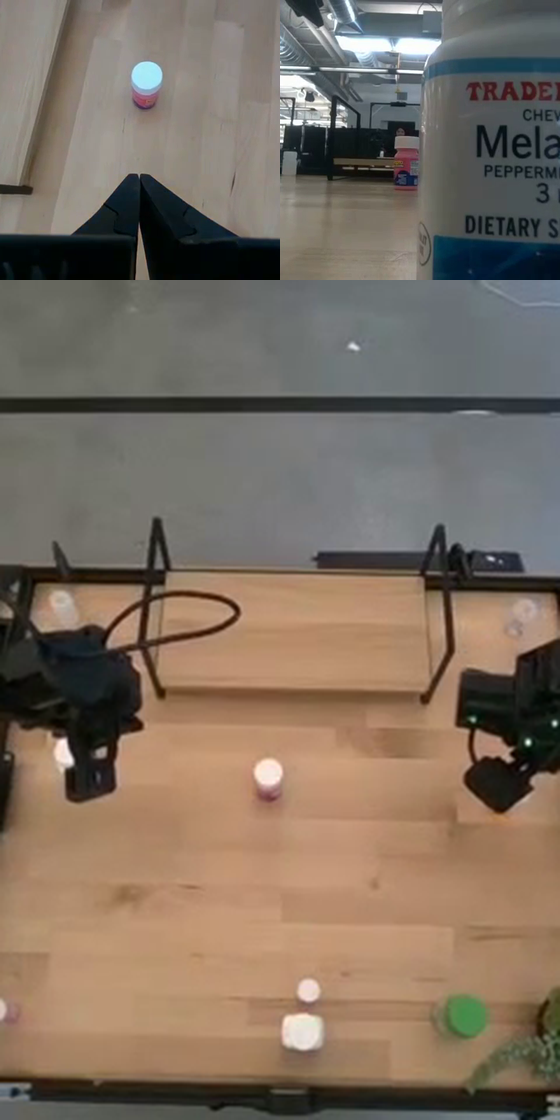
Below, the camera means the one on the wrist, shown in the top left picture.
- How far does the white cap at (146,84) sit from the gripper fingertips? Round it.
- 23 cm.
